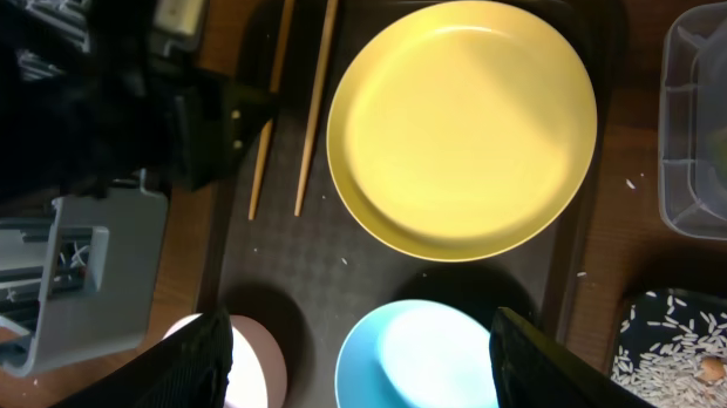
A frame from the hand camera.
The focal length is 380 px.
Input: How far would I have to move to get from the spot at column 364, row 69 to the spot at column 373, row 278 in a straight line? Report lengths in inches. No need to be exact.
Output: About 6 in.
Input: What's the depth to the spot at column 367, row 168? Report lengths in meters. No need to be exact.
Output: Somewhere near 0.30 m.
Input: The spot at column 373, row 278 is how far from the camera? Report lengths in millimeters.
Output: Estimated at 301 mm.
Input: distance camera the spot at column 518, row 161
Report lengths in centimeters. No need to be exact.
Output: The spot at column 518, row 161 sits about 26 cm away.
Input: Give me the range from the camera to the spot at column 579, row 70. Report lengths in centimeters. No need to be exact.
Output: 24 cm from the camera.
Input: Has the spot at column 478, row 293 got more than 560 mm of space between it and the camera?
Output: no
